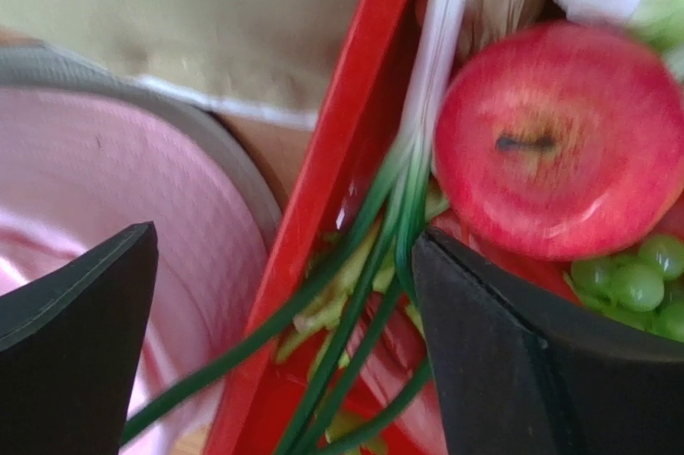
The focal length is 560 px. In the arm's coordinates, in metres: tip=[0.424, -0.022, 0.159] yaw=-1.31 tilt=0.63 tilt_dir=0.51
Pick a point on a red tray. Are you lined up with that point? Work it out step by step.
Red tray: pixel (358, 120)
Going straight down, the gripper lands at: (311, 178)
Error right in the picture ≈ 0.016 m
Error up in the picture ≈ 0.022 m
Picture right, in the arm's axes = (cos(yaw), sin(yaw)) = (cos(-1.31), sin(-1.31)) = (0.258, -0.966)
Picture up, in the arm's axes = (-sin(yaw), cos(yaw)) = (0.966, 0.258)
Move = error right × picture right + error up × picture up = 0.016 × (0.258, -0.966) + 0.022 × (0.966, 0.258) = (0.025, -0.010) m
Target = tip + move = (0.424, -0.022) + (0.025, -0.010) = (0.449, -0.032) m
Length of the move = √(0.025² + (-0.010)²) = 0.027 m
Lined up (within 0.02 m)? 0.027 ≥ 0.02, so no
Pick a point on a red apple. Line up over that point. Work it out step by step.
Red apple: pixel (567, 132)
Going straight down, the gripper lands at: (311, 178)
Error right in the picture ≈ 0.079 m
Error up in the picture ≈ 0.023 m
Picture right, in the arm's axes = (cos(yaw), sin(yaw)) = (cos(-1.31), sin(-1.31)) = (0.258, -0.966)
Picture up, in the arm's axes = (-sin(yaw), cos(yaw)) = (0.966, 0.258)
Move = error right × picture right + error up × picture up = 0.079 × (0.258, -0.966) + 0.023 × (0.966, 0.258) = (0.043, -0.070) m
Target = tip + move = (0.424, -0.022) + (0.043, -0.070) = (0.467, -0.092) m
Length of the move = √(0.043² + (-0.070)²) = 0.082 m
Already lined up (within 0.02 m)? 0.082 ≥ 0.02, so no
